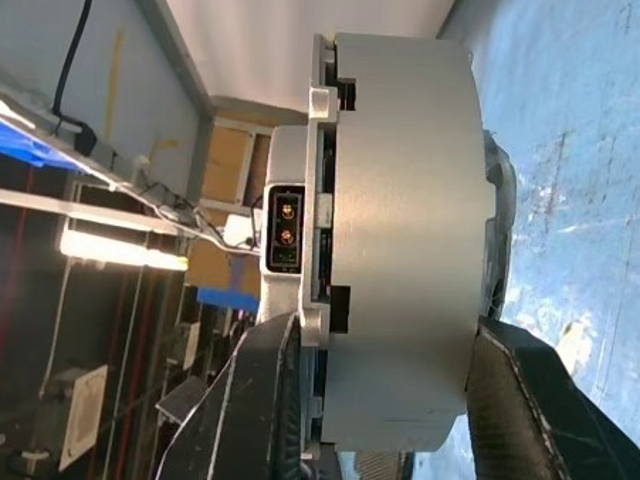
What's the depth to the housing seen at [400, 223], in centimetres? About 9.2 centimetres.
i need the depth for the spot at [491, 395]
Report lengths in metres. About 0.082 metres.
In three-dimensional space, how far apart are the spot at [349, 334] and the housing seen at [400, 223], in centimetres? About 2.0 centimetres.
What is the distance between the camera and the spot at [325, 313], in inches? About 3.6 inches.
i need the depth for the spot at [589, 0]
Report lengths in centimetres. About 34.7 centimetres.
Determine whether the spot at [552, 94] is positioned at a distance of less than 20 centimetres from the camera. Nope.
